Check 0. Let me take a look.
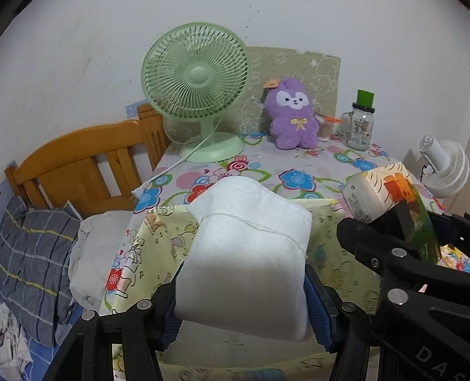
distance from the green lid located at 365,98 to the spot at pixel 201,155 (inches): 19.3
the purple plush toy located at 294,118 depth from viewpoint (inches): 19.6
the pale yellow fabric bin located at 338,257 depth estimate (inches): 6.8
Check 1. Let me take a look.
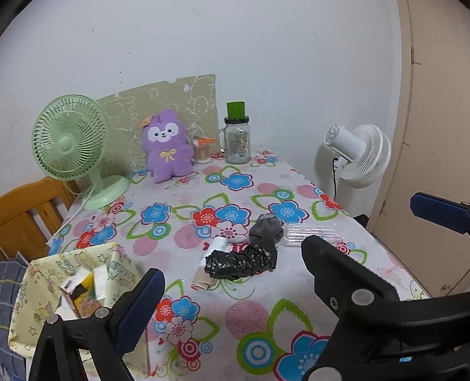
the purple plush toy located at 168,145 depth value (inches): 21.6
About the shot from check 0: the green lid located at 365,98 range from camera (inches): 17.7
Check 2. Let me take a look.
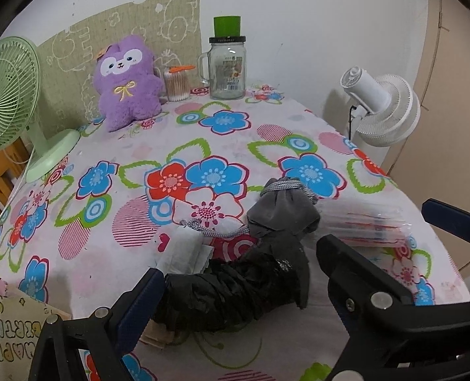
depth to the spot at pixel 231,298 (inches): 4.2
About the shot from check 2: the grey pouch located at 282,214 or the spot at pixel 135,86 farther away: spot at pixel 135,86
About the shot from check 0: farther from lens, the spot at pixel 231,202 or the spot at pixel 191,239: spot at pixel 191,239
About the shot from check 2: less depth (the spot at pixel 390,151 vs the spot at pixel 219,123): spot at pixel 219,123
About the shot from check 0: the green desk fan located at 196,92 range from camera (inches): 14.0
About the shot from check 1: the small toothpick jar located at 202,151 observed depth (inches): 24.7
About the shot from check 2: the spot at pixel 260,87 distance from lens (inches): 18.5
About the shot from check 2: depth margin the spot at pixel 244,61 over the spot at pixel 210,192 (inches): 5.7
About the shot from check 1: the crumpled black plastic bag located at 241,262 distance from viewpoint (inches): 10.7
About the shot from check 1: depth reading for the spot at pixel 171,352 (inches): 7.2
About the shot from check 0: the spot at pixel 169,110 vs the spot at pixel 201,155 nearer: spot at pixel 169,110
